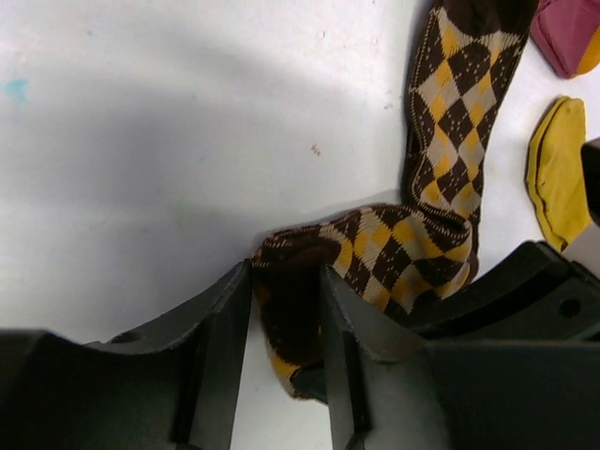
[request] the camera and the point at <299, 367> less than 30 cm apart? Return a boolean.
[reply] true
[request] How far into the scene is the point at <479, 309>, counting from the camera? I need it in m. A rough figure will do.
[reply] The depth is 0.16 m.
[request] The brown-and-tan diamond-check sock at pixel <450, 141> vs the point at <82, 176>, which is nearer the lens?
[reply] The point at <82, 176> is the nearer one.
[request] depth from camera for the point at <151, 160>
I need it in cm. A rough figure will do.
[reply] Close to 12 cm.
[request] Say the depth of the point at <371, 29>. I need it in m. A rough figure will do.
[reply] Maybe 0.16 m.
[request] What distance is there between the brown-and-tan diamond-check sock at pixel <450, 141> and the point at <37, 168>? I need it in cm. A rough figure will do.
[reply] My estimate is 18 cm.
